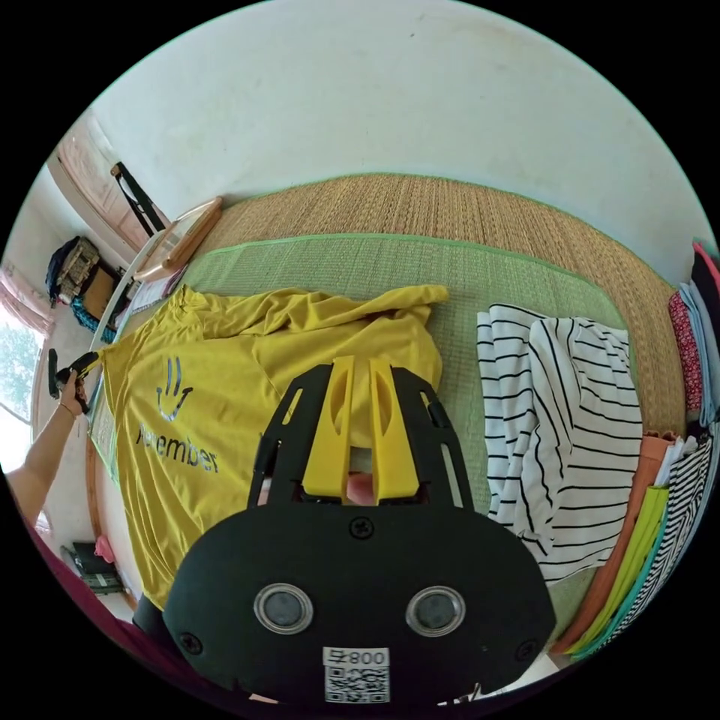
**Question:** What's the distance to the point at [494, 430] from the camera position? Use a full sentence.
**Answer:** The point at [494, 430] lies at roughly 19.6 cm from the camera.

**Question:** what depth is the point at [238, 484] at
Use a full sentence.
**Answer:** The camera is separated from the point at [238, 484] by 22.5 cm.

**Question:** Tell me how far into the scene the point at [280, 301] sits, measured from the camera. Use a full sentence.
**Answer:** The point at [280, 301] is at a depth of 29.9 cm.

**Question:** What depth would a depth sensor at the camera report for the point at [180, 397]? Use a full sentence.
**Answer:** The camera depth at the point at [180, 397] is 29.5 cm.

**Question:** Give me the range from the camera to the point at [442, 227]. Use a full sentence.
**Answer:** As far as I can tell, the point at [442, 227] is 31.5 cm from the camera.

